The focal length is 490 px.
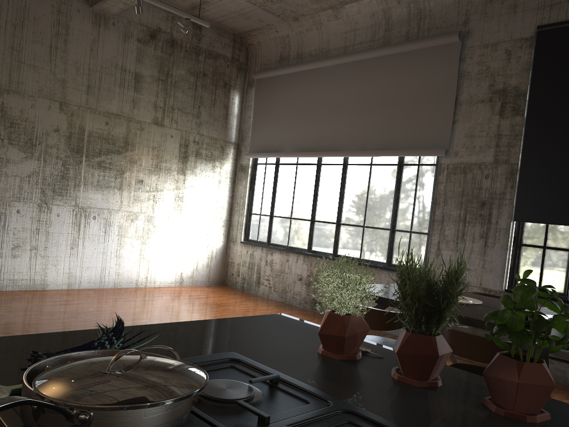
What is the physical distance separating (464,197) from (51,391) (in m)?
6.85

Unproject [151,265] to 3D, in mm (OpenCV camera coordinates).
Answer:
(-2513, 684, 9339)

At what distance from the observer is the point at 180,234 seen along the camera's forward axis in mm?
9707

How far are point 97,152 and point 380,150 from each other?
4747 millimetres

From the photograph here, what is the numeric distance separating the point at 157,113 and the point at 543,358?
7730 millimetres

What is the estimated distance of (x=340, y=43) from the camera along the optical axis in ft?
28.4

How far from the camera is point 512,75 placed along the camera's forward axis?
6.52 meters

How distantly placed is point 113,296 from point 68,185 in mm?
1978

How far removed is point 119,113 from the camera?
8613 millimetres

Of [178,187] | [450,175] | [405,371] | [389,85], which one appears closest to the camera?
[405,371]

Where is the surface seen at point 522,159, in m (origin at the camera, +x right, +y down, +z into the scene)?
(3.08, -0.91, 6.38)

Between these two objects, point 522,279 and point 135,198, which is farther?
point 135,198

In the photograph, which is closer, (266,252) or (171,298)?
(171,298)

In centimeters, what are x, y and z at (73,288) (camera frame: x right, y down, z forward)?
(-357, 101, 834)

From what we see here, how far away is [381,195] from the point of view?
8000 mm

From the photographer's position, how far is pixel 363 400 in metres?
1.03

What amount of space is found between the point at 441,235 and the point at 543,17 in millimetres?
3087

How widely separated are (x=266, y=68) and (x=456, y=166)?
4.79 m

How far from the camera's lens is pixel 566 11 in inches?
240

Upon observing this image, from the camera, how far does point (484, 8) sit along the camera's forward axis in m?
6.85

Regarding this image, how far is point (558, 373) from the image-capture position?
5918mm

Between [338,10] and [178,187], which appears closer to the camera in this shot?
[338,10]

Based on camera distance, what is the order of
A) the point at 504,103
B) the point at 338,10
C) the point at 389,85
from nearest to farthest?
the point at 504,103 → the point at 389,85 → the point at 338,10
